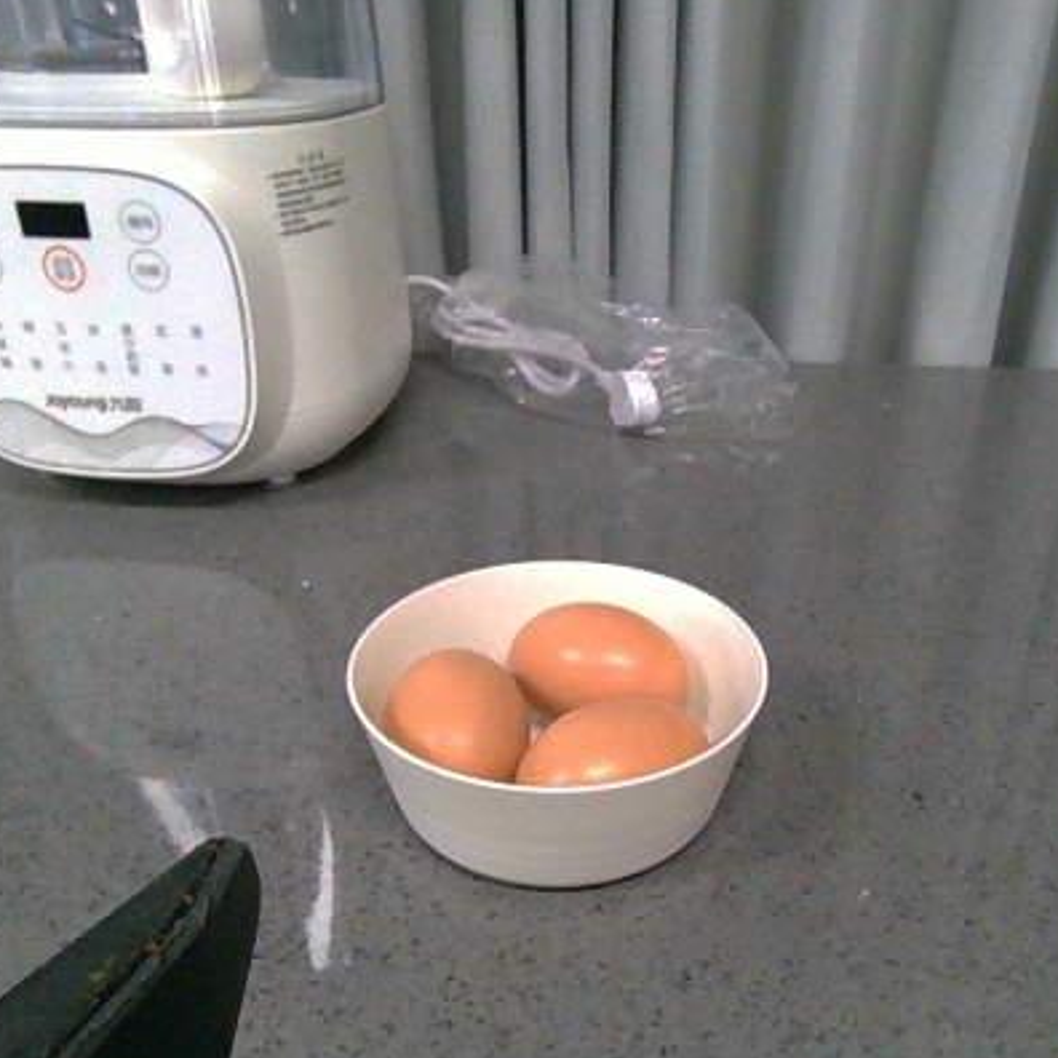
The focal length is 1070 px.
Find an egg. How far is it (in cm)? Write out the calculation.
Location: (597, 653)
Opposite edges: (508, 663), (687, 652)
Span in pixels = sqrt((687 - 508)**2 + (663 - 652)**2) = 179 px
Real span ~ 5.6 cm
Distance from the camera = focal length * real span / span in pixels = 1070 * 5.6 / 179 = 33.5 cm
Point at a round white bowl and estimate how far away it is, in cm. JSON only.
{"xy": [557, 818], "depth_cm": 26.3}
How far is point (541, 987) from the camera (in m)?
0.263
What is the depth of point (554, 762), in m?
0.276
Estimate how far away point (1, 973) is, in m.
0.265
